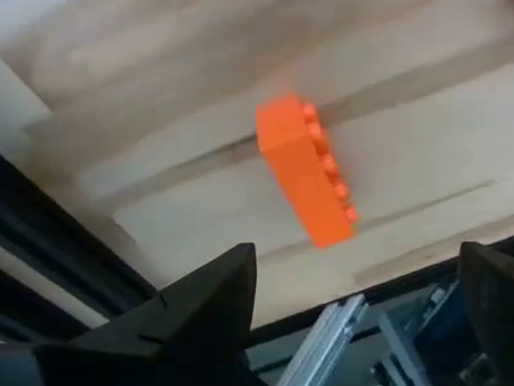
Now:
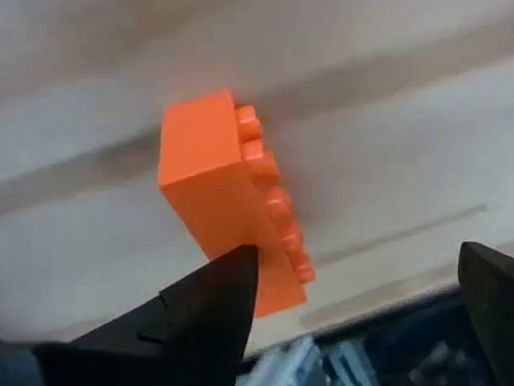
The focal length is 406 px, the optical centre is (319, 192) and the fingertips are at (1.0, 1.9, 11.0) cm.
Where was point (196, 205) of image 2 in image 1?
[282, 163]
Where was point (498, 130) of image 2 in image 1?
[498, 120]
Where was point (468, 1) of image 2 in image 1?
[459, 36]
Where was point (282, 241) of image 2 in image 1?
[334, 190]
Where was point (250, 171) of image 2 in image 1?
[311, 139]
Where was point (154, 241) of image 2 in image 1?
[254, 205]
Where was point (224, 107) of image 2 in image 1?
[293, 104]
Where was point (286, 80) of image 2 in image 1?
[339, 93]
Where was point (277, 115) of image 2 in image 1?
[334, 116]
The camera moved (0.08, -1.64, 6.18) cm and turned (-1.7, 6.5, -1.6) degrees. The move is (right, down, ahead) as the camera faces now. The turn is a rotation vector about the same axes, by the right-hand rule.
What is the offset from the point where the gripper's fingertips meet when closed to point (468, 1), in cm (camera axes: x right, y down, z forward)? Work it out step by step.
Match in image 1: (459, 36)
Lens distortion: small
Corrected for the turn = (459, 36) rotated by (1.7, -6.5, 1.6) degrees = (415, 31)
Disparity in x = 415 - 468 = -53 px
Pixels from centre = 415 - 319 = 96 px
Depth = (focal length × move right - pixels from centre × move ahead) / disparity = (406 × 0.08 - 96 × 6.18) / (-53) = (32.48 - 593.28) / (-53) = -560.8 / (-53) = 10.6 cm
Right of the camera = (x - centre x) × depth / focal length = (468 - 319) × 10.6 / 406 = 3.9 cm
Down from the camera = (y - centre y) × depth / focal length = (1 - 192) × 10.6 / 406 = -5.0 cm
Offset = (right, down, depth) - fingertips = (3.9, -5.0, 10.6) - (1.0, 1.9, 11.0) = (2.9, -6.9, -0.4) cm
Between the fingers? no
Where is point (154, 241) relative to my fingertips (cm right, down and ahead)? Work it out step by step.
Match in image 1: (254, 205)
Lens distortion: small
Corrected for the turn = (254, 205) rotated by (1.7, -6.5, 1.6) degrees = (206, 191)
Disparity in x = 206 - 154 = 52 px
Pixels from centre = 206 - 319 = -113 px
Depth = (focal length × move right - pixels from centre × move ahead) / disparity = (406 × 0.08 - (-113) × 6.18) / 52 = (32.48 - (-698.34)) / 52 = 730.82 / 52 = 14.1 cm
Right of the camera = (x - centre x) × depth / focal length = (154 - 319) × 14.1 / 406 = -5.7 cm
Down from the camera = (y - centre y) × depth / focal length = (241 - 192) × 14.1 / 406 = 1.7 cm
Offset = (right, down, depth) - fingertips = (-5.7, 1.7, 14.1) - (1.0, 1.9, 11.0) = (-6.7, -0.2, 3.1) cm
Between the fingers? no
